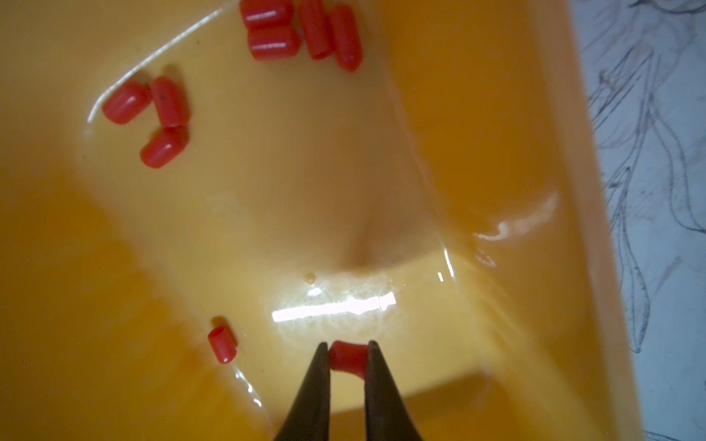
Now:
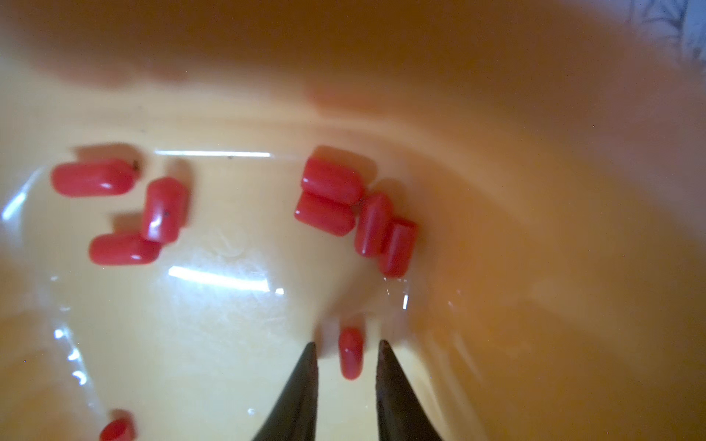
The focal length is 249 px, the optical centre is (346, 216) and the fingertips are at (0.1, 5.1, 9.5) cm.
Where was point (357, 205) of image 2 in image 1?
[294, 19]
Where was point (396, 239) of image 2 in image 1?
[339, 25]
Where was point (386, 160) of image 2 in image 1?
out of view
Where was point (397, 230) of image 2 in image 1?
[335, 17]
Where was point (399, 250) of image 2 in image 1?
[345, 34]
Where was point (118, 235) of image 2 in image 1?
[153, 138]
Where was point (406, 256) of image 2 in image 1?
[350, 33]
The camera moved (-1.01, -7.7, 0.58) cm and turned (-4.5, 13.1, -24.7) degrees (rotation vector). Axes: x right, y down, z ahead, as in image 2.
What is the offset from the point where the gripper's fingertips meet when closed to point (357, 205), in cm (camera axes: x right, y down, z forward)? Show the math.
In image 1: (294, 19)
Lens distortion: small
Corrected for the turn = (294, 19) rotated by (4.5, -13.1, 24.7) degrees = (331, -40)
Parallax in y = -40 − 205 = -245 px
Pixels from centre = -40 − 216 = -256 px
Depth = (focal length × move down − pixels from centre × move ahead) ÷ parallax = (249 × (-7.7) − (-256) × 0.58) ÷ (-245) = (-1917.3 − (-148.48)) ÷ (-245) = -1768.82 ÷ (-245) = 7.2 cm
Right of the camera = (x − centre x) × depth ÷ focal length = (357 − 346) × 7.2 ÷ 249 = 0.3 cm
Down from the camera = (y − centre y) × depth ÷ focal length = (205 − 216) × 7.2 ÷ 249 = -0.3 cm
From the fingertips = (right, down, depth) − fingertips = (0.3, -0.3, 7.2) − (0.1, 5.1, 9.5) = (0.2, -5.4, -2.3) cm
Between the fingers? no
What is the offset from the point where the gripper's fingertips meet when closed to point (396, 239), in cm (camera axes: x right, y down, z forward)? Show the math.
In image 1: (339, 25)
Lens distortion: small
Corrected for the turn = (339, 25) rotated by (4.5, -13.1, 24.7) degrees = (371, -3)
Parallax in y = -3 − 239 = -242 px
Pixels from centre = -3 − 216 = -219 px
Depth = (focal length × move down − pixels from centre × move ahead) ÷ parallax = (249 × (-7.7) − (-219) × 0.58) ÷ (-242) = (-1917.3 − (-127.02)) ÷ (-242) = -1790.28 ÷ (-242) = 7.4 cm
Right of the camera = (x − centre x) × depth ÷ focal length = (396 − 346) × 7.4 ÷ 249 = 1.5 cm
Down from the camera = (y − centre y) × depth ÷ focal length = (239 − 216) × 7.4 ÷ 249 = 0.7 cm
From the fingertips = (right, down, depth) − fingertips = (1.5, 0.7, 7.4) − (0.1, 5.1, 9.5) = (1.4, -4.4, -2.1) cm
Between the fingers? no
